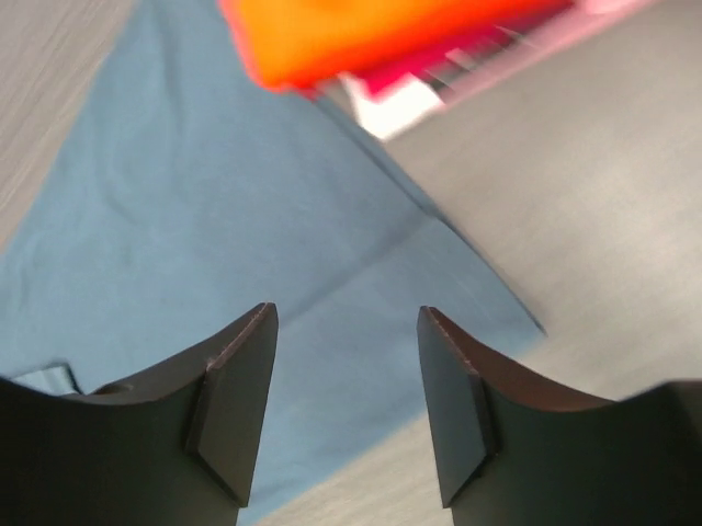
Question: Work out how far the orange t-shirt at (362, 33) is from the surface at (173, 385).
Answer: 162 millimetres

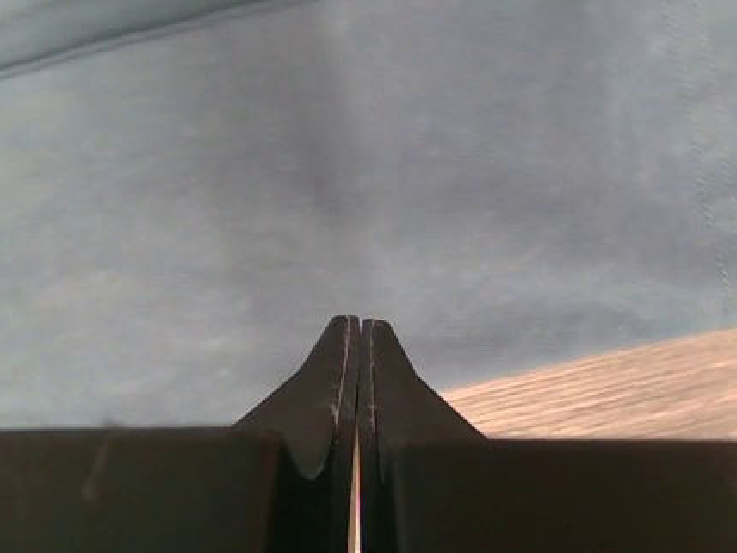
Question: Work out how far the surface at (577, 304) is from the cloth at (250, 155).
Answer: 94 millimetres

